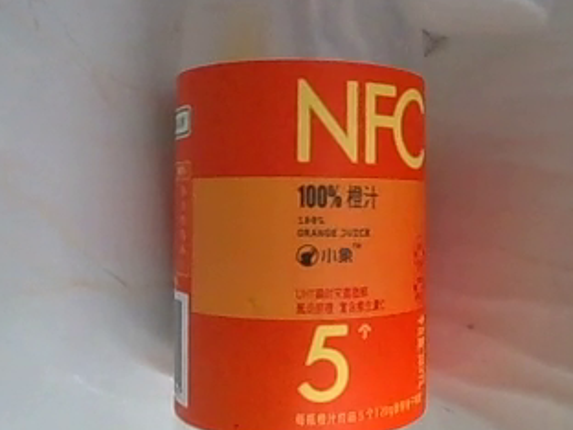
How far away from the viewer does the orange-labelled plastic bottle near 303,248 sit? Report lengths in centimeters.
14.1
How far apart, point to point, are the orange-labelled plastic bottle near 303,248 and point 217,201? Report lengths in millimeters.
20
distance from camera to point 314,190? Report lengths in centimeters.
14.0
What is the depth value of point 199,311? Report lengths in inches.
5.8
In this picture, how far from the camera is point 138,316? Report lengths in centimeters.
18.0
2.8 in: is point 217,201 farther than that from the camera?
yes
